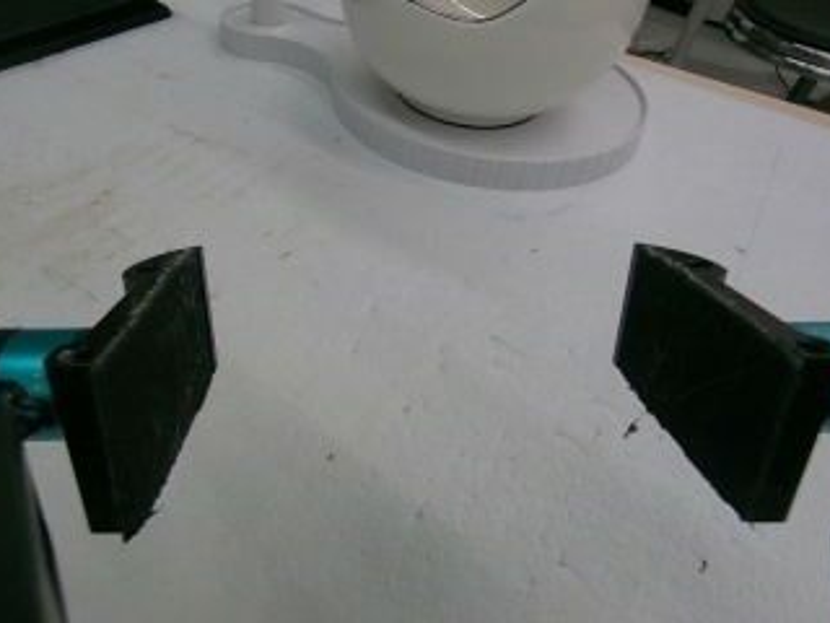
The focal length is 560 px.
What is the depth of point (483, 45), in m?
0.213
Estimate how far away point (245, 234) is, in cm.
22.3
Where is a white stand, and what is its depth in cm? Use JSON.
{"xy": [566, 149], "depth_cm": 25.6}
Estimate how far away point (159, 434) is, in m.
0.091
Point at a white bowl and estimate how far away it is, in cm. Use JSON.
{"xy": [483, 61], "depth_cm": 21.9}
